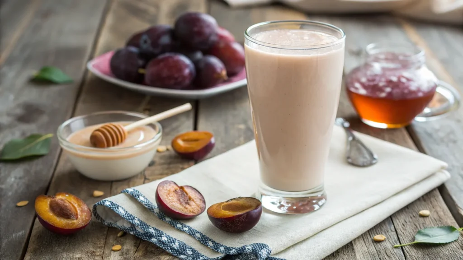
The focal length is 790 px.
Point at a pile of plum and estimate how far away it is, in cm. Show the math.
Pixel: (180, 55)
Edges: (110, 62), (243, 48)
Apparent size = sqrt((243 - 110)^2 + (62 - 48)^2) = 134 px
Physical size: about 14.3 cm
Depth = focal length * physical size / apparent size = 790 * 14.3 / 134 = 84.3 cm
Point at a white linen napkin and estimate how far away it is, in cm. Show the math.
Pixel: (276, 229)
Edges: (104, 223), (449, 176)
Apparent size = sqrt((449 - 104)^2 + (223 - 176)^2) = 348 px
Physical size: about 28.0 cm
Depth = focal length * physical size / apparent size = 790 * 28.0 / 348 = 63.6 cm
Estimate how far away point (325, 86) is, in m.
0.614
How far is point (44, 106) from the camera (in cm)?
85.5
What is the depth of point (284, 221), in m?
0.627
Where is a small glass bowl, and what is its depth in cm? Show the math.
Pixel: (111, 155)
Edges: (59, 142), (155, 152)
Apparent size = sqrt((155 - 59)^2 + (152 - 142)^2) = 97 px
Physical size: about 8.3 cm
Depth = focal length * physical size / apparent size = 790 * 8.3 / 97 = 67.6 cm
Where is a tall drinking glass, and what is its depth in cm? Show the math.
Pixel: (293, 108)
Edges: (291, 212), (294, 20)
Apparent size = sqrt((294 - 291)^2 + (212 - 20)^2) = 192 px
Physical size: about 15.2 cm
Depth = focal length * physical size / apparent size = 790 * 15.2 / 192 = 62.5 cm
